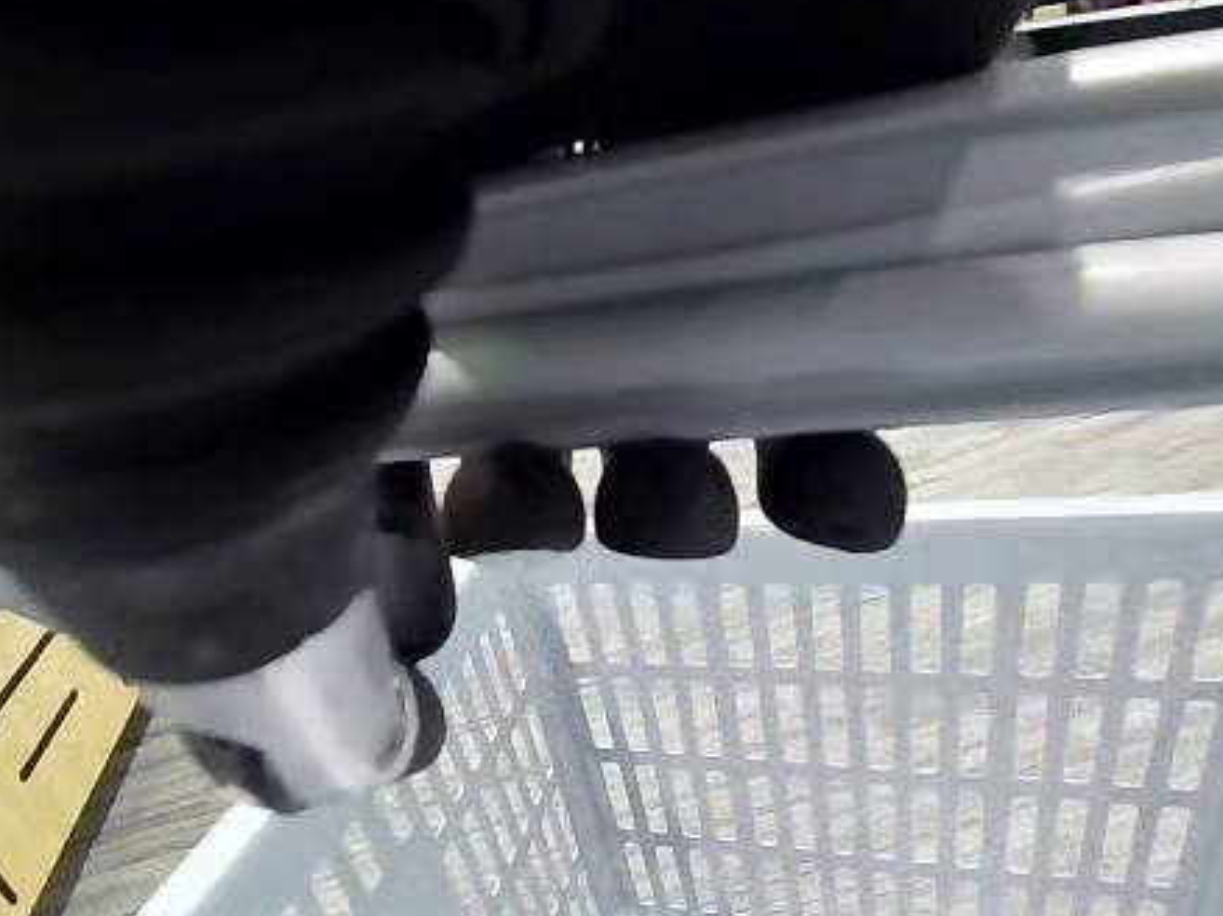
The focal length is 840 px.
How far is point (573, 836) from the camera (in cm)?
33.3
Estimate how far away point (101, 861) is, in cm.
100.9
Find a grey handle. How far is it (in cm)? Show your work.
Location: (975, 241)
Edge pixels: (891, 103), (916, 423)
Size in pixels = sqrt((916 - 891)^2 + (423 - 103)^2) = 321 px
Physical size ≈ 2.9 cm
Depth = focal length * physical size / size in pixels = 840 * 2.9 / 321 = 7.6 cm
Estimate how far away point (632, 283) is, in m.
0.083
